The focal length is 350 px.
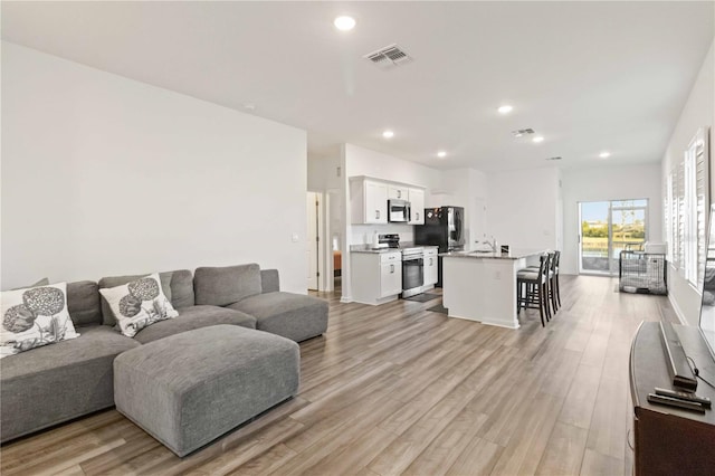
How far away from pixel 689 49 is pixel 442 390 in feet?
11.8

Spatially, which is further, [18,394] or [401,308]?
[401,308]

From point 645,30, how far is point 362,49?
223cm

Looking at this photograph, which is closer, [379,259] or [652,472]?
[652,472]

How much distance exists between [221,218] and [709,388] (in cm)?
435

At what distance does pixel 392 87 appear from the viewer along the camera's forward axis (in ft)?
12.5

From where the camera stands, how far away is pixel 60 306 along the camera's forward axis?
2633mm

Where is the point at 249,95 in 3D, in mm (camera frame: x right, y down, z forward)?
(-1230, -1625, 3986)

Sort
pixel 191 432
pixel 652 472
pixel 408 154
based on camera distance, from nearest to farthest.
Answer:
pixel 652 472 → pixel 191 432 → pixel 408 154

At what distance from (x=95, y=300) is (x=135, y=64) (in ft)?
7.15

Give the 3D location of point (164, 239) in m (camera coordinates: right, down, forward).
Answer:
(-2.11, 0.02, 3.82)

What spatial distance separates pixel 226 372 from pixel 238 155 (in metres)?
3.09

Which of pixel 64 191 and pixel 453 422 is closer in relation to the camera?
pixel 453 422

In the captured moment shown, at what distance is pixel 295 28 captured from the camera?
269cm

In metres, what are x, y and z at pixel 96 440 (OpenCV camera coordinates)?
(-1.62, 1.26, 2.17)

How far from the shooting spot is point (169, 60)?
3.18 m

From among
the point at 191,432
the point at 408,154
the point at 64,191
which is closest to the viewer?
the point at 191,432

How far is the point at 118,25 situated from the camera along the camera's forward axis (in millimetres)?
2645

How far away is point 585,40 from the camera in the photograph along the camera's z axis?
9.38 feet

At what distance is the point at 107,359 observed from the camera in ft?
8.18

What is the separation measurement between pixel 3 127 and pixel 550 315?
20.7 feet

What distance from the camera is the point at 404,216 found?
23.5 ft

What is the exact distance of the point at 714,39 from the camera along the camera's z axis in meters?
2.86
